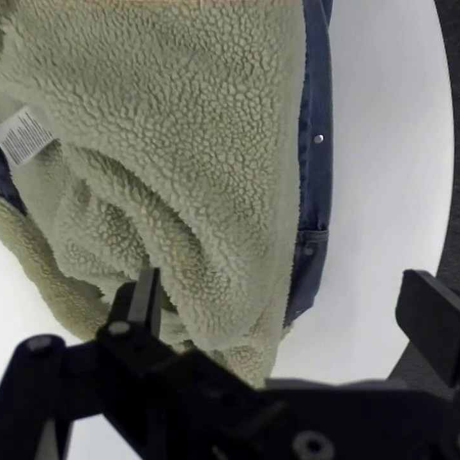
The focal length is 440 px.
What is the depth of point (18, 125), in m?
0.395
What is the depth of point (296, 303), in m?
0.501
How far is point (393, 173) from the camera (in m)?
0.447
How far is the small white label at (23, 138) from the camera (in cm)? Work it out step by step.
Actual size ~ 3.9 cm
Edge pixels: (9, 118), (35, 155)
Size in pixels = sqrt((35 - 9)**2 + (155 - 118)**2) = 45 px
Depth = focal length * actual size / size in pixels = 440 * 3.9 / 45 = 38.1 cm
